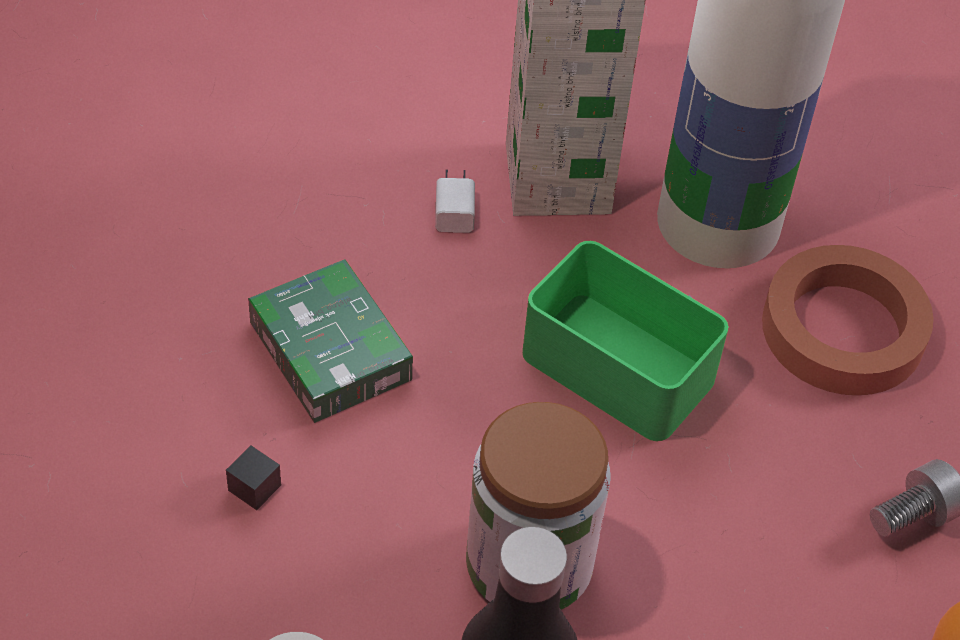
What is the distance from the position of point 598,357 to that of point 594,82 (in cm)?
18.2

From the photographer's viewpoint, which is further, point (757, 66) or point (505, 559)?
point (757, 66)

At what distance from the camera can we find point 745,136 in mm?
1122

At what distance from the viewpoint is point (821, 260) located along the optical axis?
1200 millimetres

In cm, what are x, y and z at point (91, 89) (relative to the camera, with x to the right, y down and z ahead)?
(-28.7, -17.0, 130.1)

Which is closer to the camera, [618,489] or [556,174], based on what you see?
[618,489]

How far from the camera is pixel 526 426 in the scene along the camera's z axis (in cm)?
98.4

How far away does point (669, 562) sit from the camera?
107.4 centimetres

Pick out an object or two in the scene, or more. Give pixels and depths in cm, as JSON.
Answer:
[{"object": "box", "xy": [330, 340], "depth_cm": 113.2}]

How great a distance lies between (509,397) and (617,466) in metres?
0.085

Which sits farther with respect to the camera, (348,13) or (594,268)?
(348,13)

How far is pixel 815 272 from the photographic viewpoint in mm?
1198

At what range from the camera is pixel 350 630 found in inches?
40.73

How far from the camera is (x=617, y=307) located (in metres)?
1.184

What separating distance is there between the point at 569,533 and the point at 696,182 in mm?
303

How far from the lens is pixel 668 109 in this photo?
1317 millimetres

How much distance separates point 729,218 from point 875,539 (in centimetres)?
23.7

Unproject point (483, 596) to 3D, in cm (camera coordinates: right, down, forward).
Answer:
(0.2, 16.4, 104.6)
